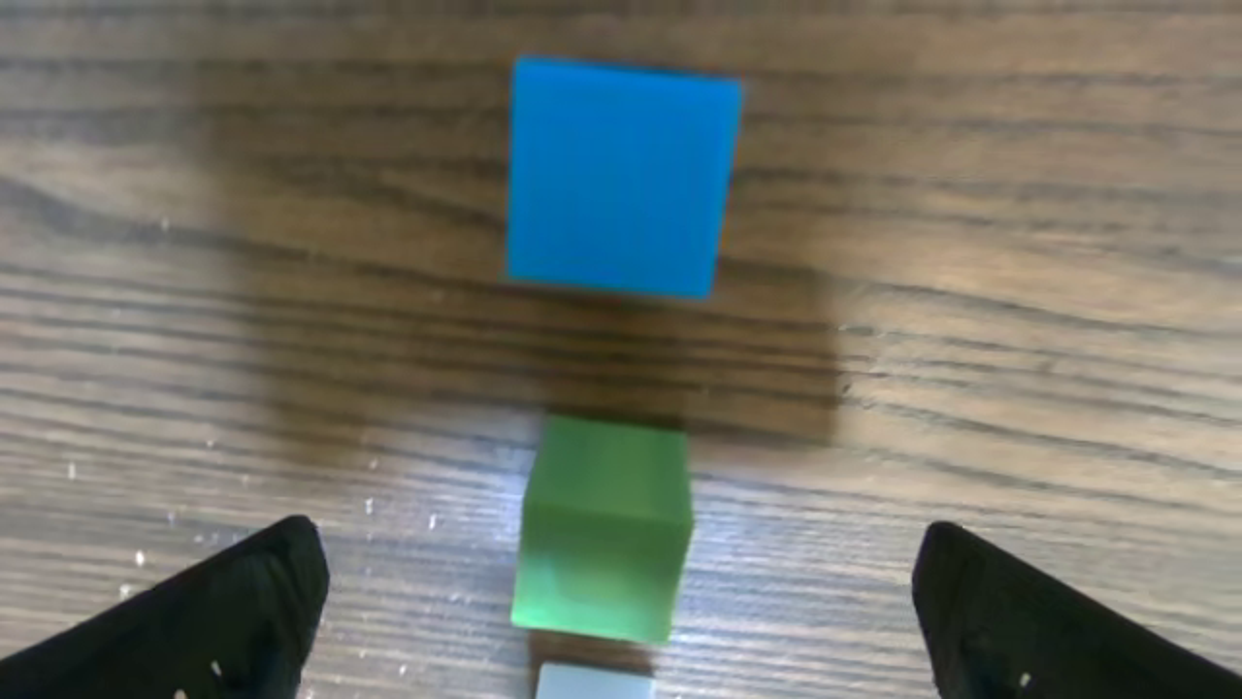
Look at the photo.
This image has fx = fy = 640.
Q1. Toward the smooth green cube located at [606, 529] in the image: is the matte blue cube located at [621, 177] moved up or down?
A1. Down.

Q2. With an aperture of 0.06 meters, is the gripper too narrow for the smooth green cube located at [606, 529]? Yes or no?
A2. No.

